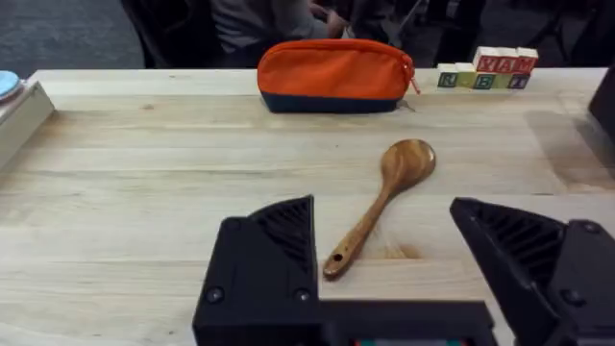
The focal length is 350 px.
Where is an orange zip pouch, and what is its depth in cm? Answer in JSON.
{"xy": [334, 73], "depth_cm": 52.4}
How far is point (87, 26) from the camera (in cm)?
265.9
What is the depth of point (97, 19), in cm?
274.0
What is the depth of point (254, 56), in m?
1.114
